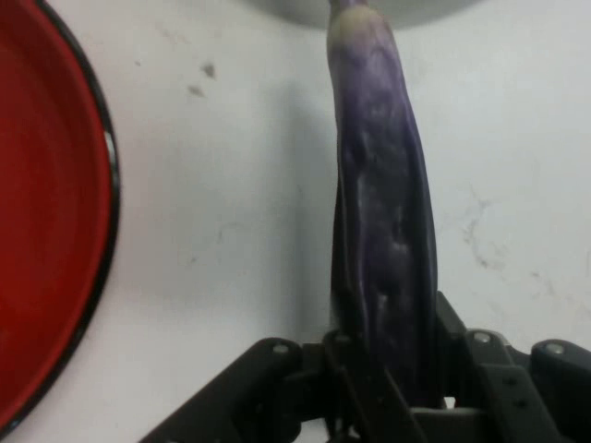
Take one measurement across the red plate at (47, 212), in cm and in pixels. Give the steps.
True span ≈ 14.8 cm
Edges: (60, 19), (60, 373)
Span in pixels = 373 − 19 = 354 px
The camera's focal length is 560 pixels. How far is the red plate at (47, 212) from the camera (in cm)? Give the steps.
Distance = focal length × true span ÷ span in pixels = 560 × 14.8 ÷ 354 = 23.4 cm
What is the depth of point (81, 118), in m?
0.244
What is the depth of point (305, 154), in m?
0.260
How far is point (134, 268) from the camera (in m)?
0.254
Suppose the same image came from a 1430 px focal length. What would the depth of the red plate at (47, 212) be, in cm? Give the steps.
Distance = focal length × true span ÷ span in pixels = 1430 × 14.8 ÷ 354 = 59.8 cm
